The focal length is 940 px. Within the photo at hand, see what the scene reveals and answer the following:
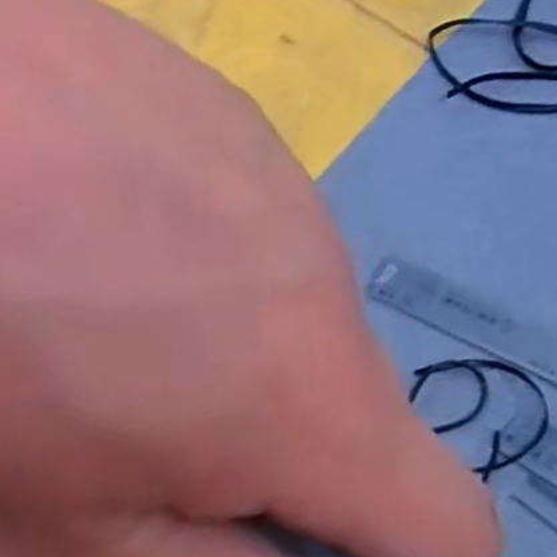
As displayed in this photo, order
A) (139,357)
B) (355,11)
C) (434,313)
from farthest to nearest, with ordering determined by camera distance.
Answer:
(355,11) > (434,313) > (139,357)

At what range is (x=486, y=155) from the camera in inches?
59.88

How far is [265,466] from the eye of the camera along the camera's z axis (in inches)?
4.66

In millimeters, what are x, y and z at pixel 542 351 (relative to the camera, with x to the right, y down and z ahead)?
(400, 111, 1402)

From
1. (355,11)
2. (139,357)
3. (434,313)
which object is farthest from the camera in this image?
(355,11)

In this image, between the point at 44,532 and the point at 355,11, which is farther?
the point at 355,11

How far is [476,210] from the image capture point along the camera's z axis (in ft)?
4.891

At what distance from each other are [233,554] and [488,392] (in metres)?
1.297

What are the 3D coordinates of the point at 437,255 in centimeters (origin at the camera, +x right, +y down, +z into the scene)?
(24.8, -3.5, 145.3)

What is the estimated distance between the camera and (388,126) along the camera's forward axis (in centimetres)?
153.9

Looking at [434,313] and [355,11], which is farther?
[355,11]

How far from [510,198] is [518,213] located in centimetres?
2.8

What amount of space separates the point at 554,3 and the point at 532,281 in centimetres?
52.3

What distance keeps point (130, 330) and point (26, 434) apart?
16mm

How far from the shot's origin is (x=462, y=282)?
1445 mm

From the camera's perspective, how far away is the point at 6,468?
10.9 cm

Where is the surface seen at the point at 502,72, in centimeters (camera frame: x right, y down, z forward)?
(38.3, -35.1, 157.9)

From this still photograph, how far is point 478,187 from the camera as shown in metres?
1.504

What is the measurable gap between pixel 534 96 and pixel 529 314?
388 millimetres

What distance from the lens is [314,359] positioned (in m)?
0.122

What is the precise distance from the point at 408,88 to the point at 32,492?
151.5 centimetres

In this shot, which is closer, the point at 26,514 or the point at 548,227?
the point at 26,514

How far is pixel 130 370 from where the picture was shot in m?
0.106
